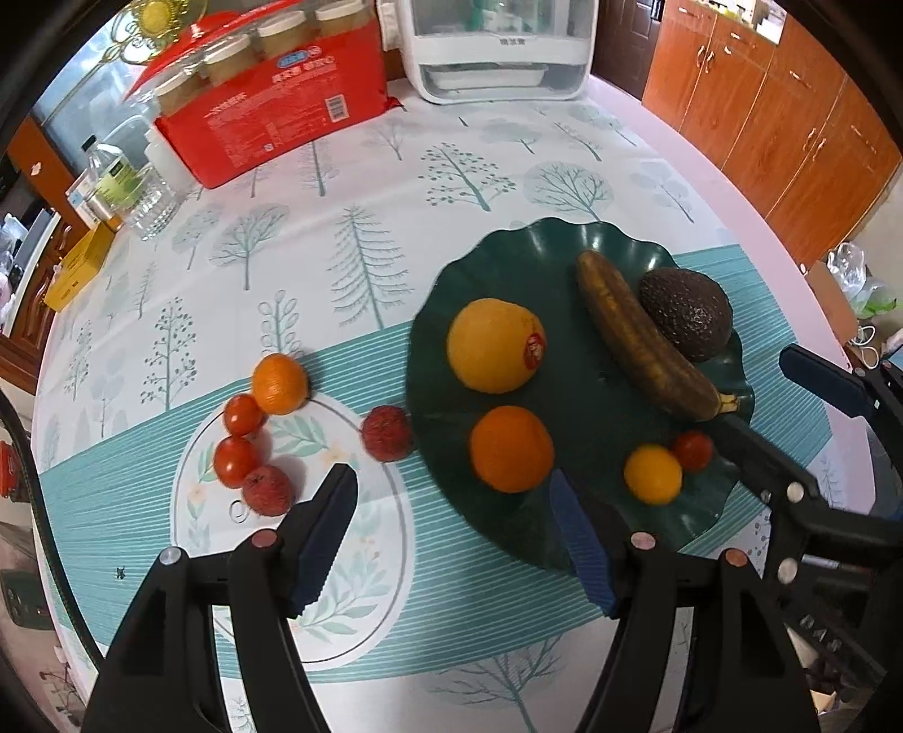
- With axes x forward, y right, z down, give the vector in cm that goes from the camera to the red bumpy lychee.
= [18.9, -3.5, 2.8]
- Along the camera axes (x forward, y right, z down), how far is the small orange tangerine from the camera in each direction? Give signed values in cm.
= [19.9, -10.6, 0.1]
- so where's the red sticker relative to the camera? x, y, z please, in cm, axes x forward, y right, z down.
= [18.2, 4.6, -1.7]
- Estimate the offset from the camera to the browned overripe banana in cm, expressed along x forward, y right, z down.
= [18.4, 11.5, -2.6]
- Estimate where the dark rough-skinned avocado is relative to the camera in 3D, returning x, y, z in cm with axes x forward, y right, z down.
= [17.6, 14.7, -4.3]
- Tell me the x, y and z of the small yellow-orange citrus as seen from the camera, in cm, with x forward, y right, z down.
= [16.8, 11.5, 5.2]
